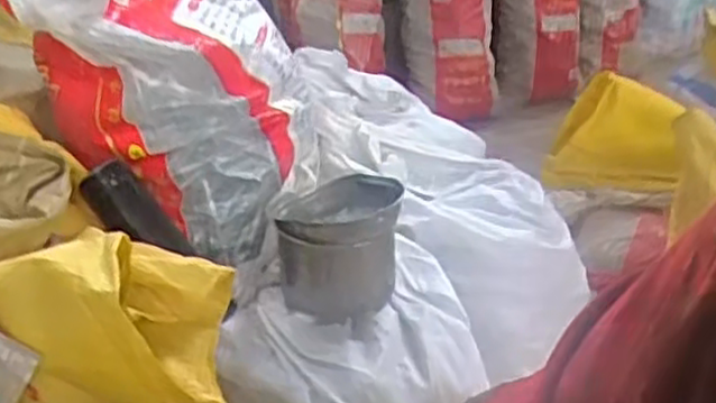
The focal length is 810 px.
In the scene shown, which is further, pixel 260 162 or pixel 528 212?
pixel 528 212

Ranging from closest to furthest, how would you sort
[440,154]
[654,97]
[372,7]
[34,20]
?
[34,20]
[440,154]
[654,97]
[372,7]

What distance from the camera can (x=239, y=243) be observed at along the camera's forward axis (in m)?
0.991

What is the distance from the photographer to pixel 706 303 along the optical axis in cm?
24.7

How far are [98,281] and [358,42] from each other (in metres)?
2.064

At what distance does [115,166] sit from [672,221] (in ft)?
3.715

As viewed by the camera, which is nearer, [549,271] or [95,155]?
[95,155]

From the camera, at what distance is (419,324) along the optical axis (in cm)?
90.0

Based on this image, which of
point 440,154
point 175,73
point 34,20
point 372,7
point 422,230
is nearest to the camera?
point 34,20

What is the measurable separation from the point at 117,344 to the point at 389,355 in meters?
0.320

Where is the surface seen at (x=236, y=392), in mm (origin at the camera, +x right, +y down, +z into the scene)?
(-126, 197, 842)

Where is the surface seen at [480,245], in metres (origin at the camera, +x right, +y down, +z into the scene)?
(0.174, 0.062, 1.145)

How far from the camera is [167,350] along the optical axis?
0.763 m

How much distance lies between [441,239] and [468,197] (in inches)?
4.10

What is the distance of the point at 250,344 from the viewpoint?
886 millimetres

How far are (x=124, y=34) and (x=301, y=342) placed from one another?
38.3 centimetres

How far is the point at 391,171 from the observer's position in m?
1.225

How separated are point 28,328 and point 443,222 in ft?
2.046

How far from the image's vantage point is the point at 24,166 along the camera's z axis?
829mm

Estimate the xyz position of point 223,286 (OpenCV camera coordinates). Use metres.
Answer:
(-0.134, 0.085, 0.813)

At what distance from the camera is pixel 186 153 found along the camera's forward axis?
96.6cm

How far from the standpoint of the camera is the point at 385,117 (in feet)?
5.007

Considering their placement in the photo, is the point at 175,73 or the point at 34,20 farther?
the point at 175,73
